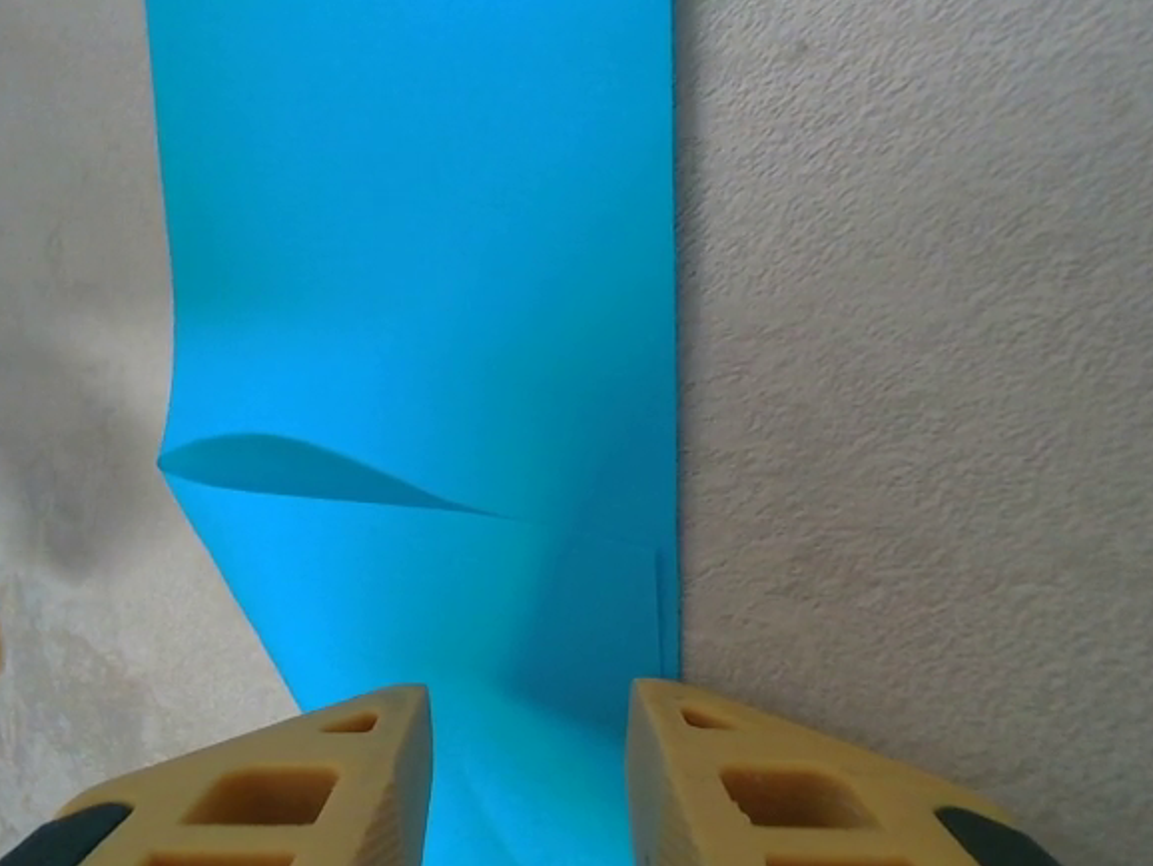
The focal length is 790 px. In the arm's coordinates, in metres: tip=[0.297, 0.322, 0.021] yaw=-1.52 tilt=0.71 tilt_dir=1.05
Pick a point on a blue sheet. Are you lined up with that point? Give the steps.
Blue sheet: pixel (419, 154)
Where the gripper would land if lowered vertically: (567, 695)
Error right in the picture ≈ -0.022 m
Error up in the picture ≈ 0.069 m
Picture right, in the arm's axes = (cos(yaw), sin(yaw)) = (cos(-1.52), sin(-1.52)) = (0.051, -0.999)
Picture up, in the arm's axes = (-sin(yaw), cos(yaw)) = (0.999, 0.051)
Move = error right × picture right + error up × picture up = -0.022 × (0.051, -0.999) + 0.069 × (0.999, 0.051) = (0.068, 0.025) m
New position = tip + move = (0.297, 0.322) + (0.068, 0.025) = (0.365, 0.347) m
Distance to move = √(0.068² + 0.025²) = 0.072 m
Lined up (within 0.02 m)? 0.072 ≥ 0.02, so no
